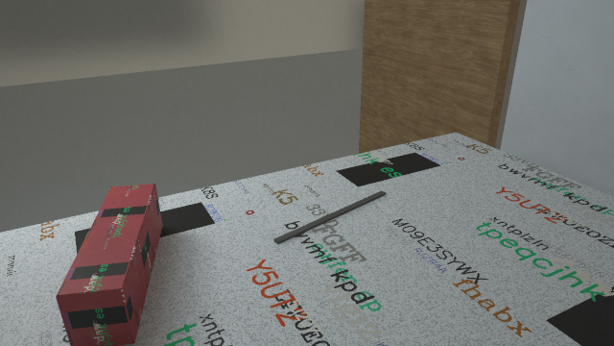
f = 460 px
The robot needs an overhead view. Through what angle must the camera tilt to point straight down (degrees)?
65
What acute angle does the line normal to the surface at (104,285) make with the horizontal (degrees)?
88
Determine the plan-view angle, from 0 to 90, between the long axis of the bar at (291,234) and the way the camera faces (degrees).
50
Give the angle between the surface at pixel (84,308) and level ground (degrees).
90
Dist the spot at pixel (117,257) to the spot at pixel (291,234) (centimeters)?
20.1
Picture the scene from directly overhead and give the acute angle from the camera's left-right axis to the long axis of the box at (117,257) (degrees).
81
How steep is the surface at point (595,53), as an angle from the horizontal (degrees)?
90
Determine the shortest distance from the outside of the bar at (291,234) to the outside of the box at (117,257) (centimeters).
13.3
